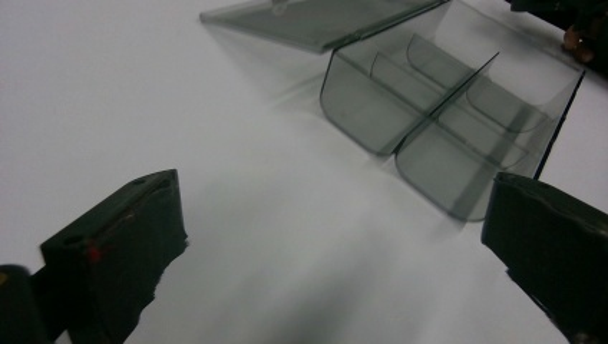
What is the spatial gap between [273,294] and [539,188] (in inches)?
4.03

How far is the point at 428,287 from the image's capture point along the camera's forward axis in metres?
0.15

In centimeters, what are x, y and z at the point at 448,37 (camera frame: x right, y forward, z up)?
(13.7, 29.4, 12.8)

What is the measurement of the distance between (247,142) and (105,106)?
3.19 inches

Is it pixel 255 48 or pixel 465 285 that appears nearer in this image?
pixel 465 285

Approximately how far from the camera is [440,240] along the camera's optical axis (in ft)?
0.55

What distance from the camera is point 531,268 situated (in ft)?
0.25

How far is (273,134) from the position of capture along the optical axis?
0.19m

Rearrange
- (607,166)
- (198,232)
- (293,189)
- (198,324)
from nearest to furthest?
(198,324) < (198,232) < (293,189) < (607,166)

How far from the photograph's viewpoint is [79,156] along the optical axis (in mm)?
151

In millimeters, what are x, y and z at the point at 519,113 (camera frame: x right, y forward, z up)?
(183, 262, 50)

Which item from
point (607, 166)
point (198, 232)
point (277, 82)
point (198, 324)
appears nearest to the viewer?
point (198, 324)

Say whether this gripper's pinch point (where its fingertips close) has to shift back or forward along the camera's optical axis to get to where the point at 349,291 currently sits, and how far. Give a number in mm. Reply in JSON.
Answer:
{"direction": "forward", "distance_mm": 26}

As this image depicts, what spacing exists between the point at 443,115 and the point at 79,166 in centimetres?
23.4

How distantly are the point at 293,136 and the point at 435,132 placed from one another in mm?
104

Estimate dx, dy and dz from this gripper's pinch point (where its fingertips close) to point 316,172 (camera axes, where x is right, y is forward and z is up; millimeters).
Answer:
(-3, 63, 7)

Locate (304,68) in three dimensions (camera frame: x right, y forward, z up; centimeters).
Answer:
(0.0, 23.5, 7.9)

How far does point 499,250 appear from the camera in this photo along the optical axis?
0.09 metres

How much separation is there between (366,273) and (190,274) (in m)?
0.08

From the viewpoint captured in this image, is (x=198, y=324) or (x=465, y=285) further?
(x=465, y=285)

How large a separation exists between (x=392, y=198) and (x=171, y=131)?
0.13 m

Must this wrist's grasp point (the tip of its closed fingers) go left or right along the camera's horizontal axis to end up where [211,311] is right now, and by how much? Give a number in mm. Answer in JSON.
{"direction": "left", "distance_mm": 46}

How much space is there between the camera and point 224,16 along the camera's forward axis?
0.834 feet

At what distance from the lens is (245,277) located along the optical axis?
0.13m

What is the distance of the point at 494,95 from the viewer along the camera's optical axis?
0.27 m

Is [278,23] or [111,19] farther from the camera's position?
[278,23]

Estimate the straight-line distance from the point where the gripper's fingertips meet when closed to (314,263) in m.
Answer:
0.05
